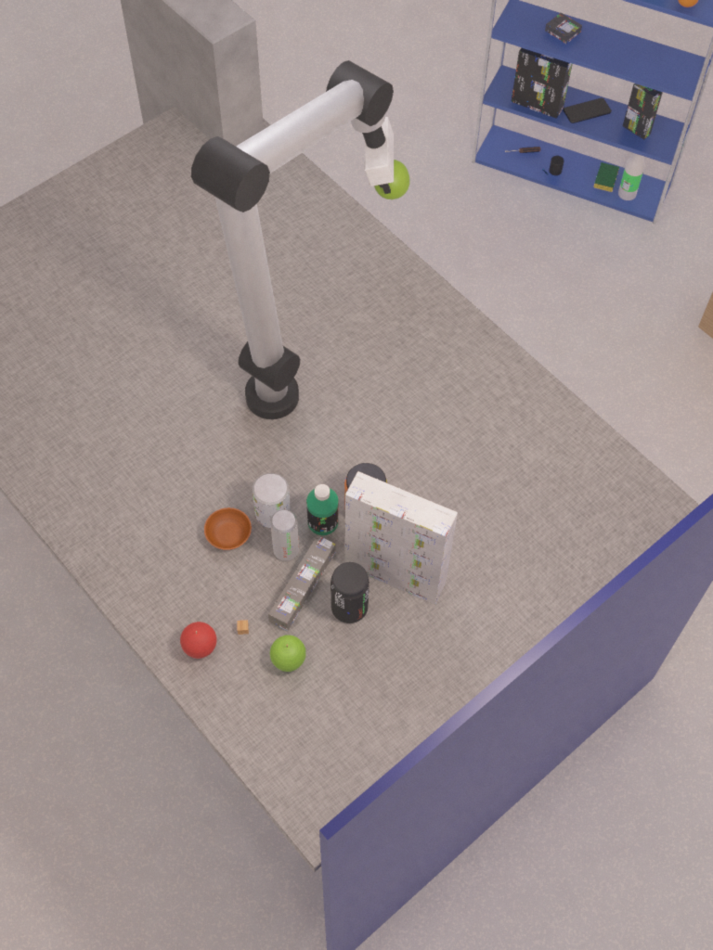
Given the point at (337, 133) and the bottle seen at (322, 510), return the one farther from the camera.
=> the point at (337, 133)
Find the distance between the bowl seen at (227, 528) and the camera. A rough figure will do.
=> 2.6m
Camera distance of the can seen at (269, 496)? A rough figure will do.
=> 2.5m
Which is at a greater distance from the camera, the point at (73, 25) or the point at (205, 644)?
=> the point at (73, 25)
